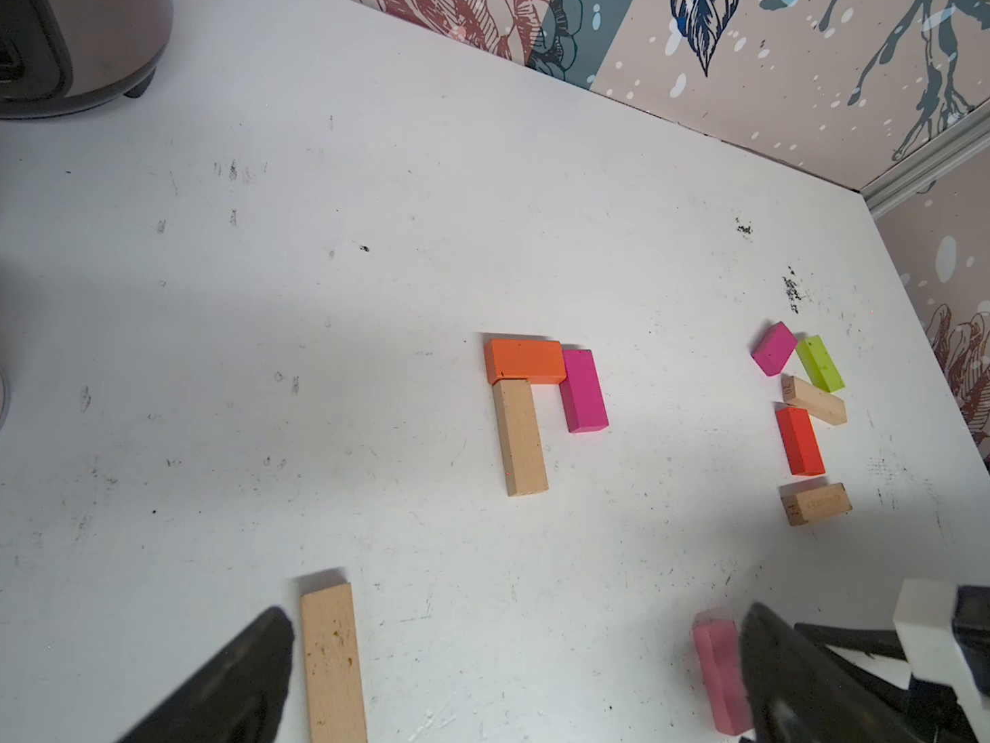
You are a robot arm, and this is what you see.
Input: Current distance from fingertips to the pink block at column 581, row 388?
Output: 26.3 centimetres
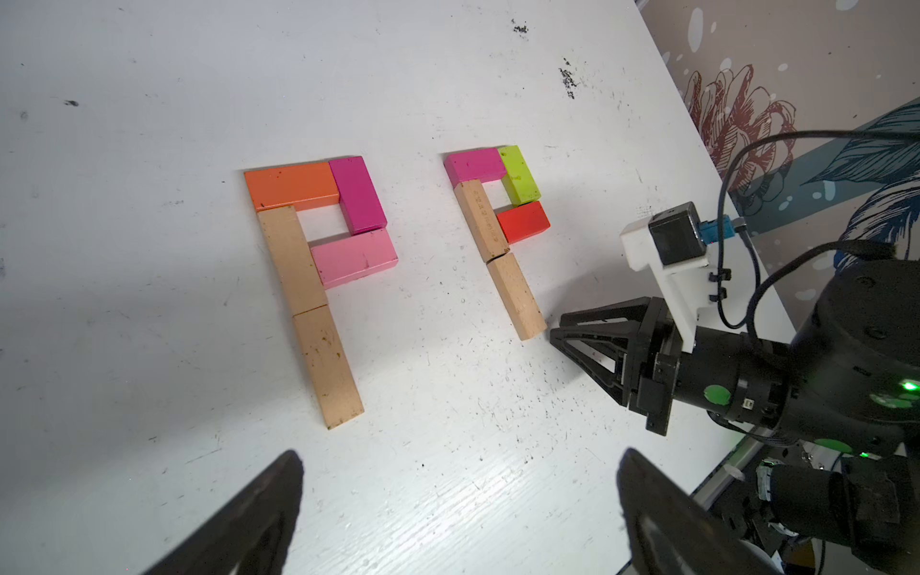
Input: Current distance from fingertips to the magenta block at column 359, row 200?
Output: 21.5 centimetres
